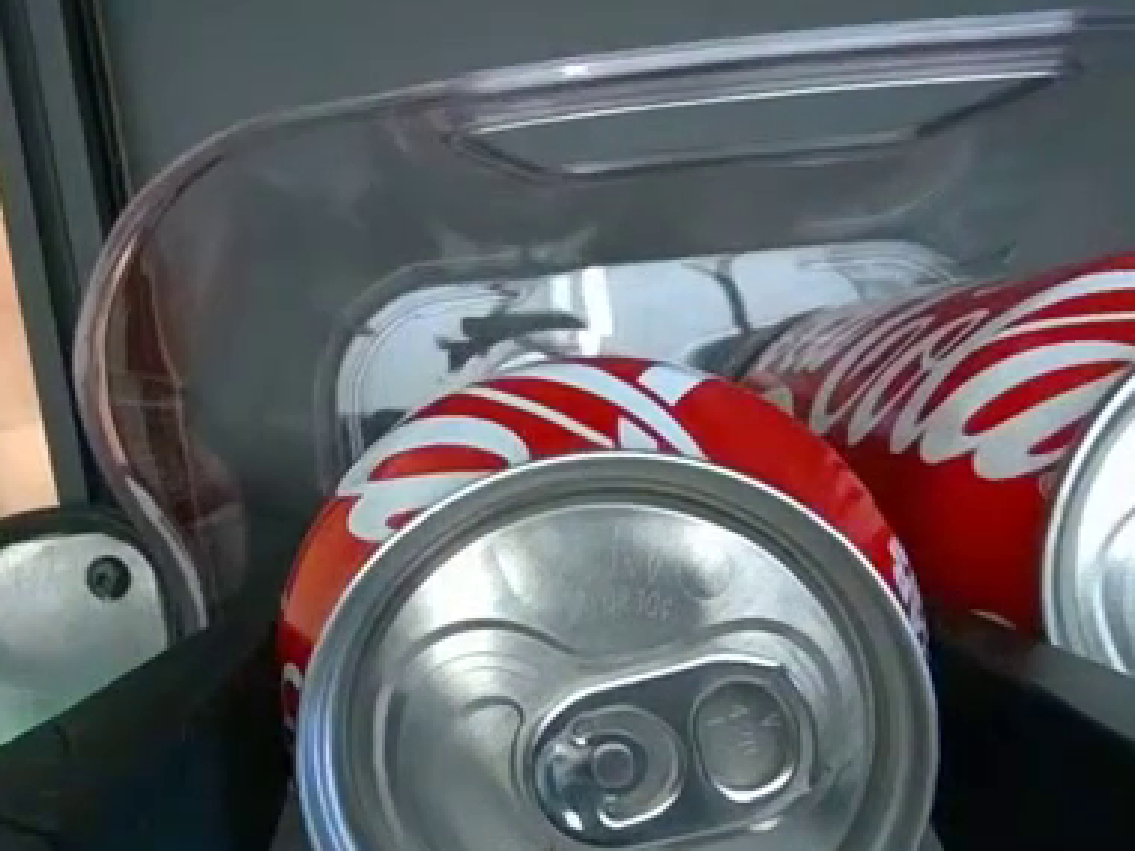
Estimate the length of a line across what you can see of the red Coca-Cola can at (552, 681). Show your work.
Actual size ≈ 5.4 cm
Endpoints: (288, 686), (927, 676)
Apparent size = √((927 − 288)² + (686 − 676)²) = 639 px
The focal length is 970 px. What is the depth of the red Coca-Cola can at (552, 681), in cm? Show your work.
Distance = focal length × actual size ÷ apparent size = 970 × 5.4 ÷ 639 = 8.2 cm
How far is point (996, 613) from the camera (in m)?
0.099
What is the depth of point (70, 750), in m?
0.070
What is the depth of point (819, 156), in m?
0.211
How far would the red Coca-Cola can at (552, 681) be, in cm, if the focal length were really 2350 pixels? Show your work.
Distance = focal length × actual size ÷ apparent size = 2350 × 5.4 ÷ 639 = 19.9 cm
